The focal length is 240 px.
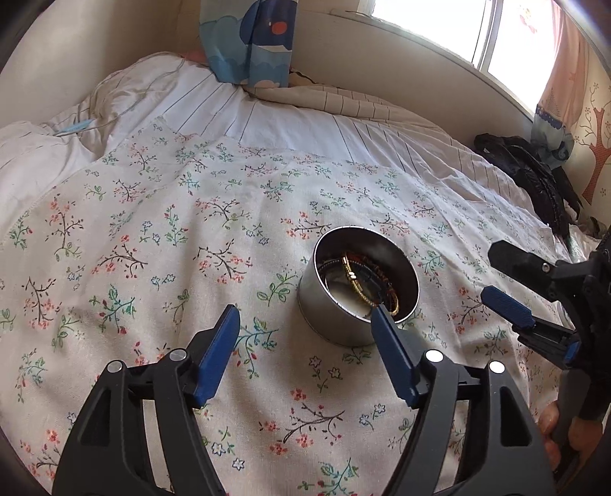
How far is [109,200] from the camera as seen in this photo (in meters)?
0.225

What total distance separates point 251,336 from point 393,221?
236mm

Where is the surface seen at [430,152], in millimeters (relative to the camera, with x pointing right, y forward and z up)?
(377, 583, 286)

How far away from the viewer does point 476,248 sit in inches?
12.08

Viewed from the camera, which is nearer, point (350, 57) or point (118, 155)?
point (118, 155)

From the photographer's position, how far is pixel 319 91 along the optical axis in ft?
2.143

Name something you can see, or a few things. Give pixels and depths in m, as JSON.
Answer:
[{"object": "floral bedsheet", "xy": [153, 237], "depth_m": 0.201}, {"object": "round metal tin", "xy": [323, 311], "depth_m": 0.170}]

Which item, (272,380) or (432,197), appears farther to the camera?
(432,197)

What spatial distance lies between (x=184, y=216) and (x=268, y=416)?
0.230m

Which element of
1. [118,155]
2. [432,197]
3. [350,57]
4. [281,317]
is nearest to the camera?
[281,317]

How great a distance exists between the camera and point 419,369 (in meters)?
0.068

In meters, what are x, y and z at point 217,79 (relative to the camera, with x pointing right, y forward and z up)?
(-0.261, 0.542, 0.512)

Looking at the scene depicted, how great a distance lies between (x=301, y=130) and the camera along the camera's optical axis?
0.523 meters

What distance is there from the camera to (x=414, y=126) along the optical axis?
2.168 ft

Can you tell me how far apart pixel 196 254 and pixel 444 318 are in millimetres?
262

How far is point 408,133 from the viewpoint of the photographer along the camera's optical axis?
0.625m

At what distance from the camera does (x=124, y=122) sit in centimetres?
30.6

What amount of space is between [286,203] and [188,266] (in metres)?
0.140
